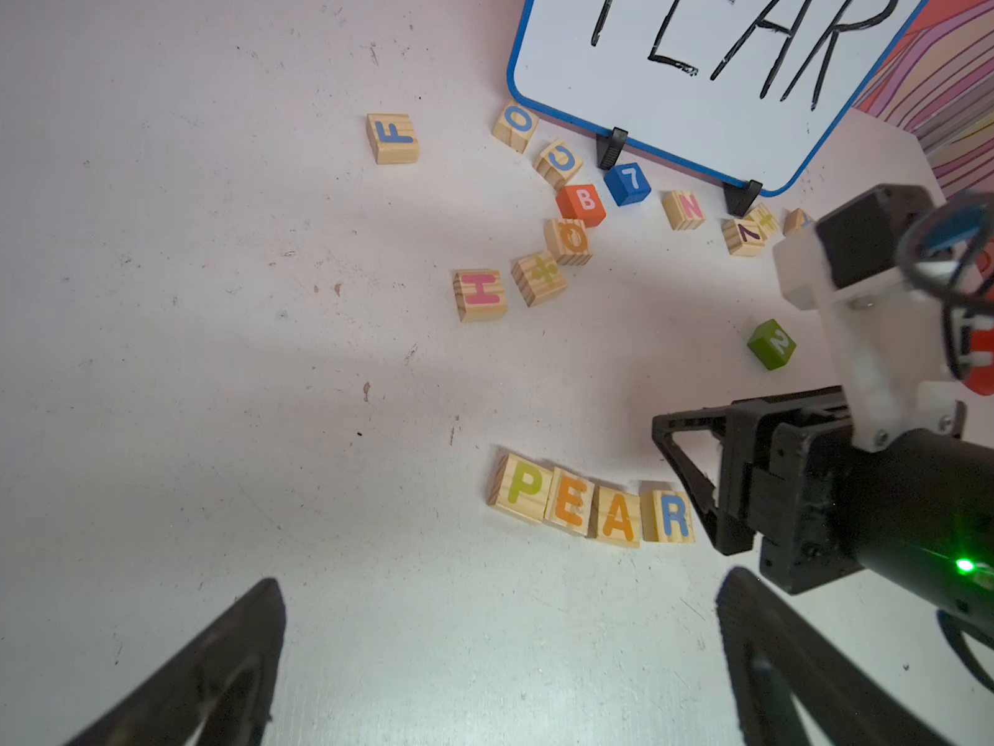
What's the depth of the blue cube at pixel column 625, row 179 in this frame? Tell me briefly.
Answer:
Around 35.5 centimeters.
if the hand moves 10 centimeters straight ahead, does it still fall short of the green cube at pixel column 770, row 343
Answer:
Yes.
how much further does the gripper need to advance to be level with the block at pixel column 389, row 128
Tell me briefly.
Answer:
26.6 centimeters forward.
